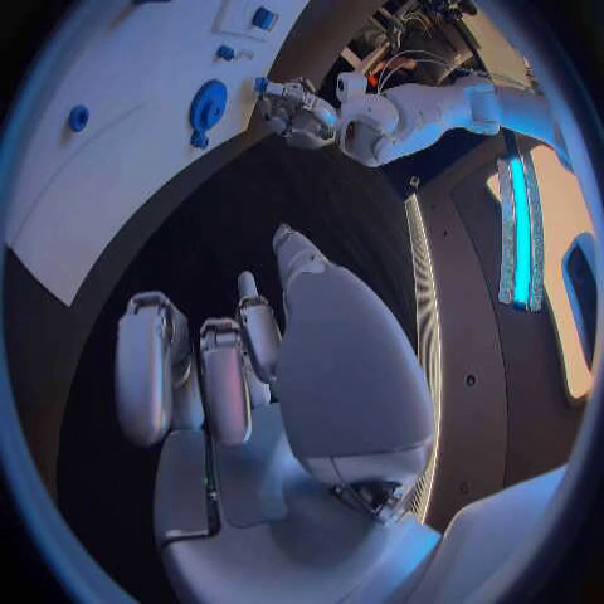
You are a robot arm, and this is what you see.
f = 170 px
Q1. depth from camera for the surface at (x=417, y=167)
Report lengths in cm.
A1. 184.2

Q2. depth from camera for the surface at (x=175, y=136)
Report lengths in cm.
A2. 13.5

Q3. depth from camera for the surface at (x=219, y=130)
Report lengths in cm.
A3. 20.6

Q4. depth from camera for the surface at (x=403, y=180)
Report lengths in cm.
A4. 204.5

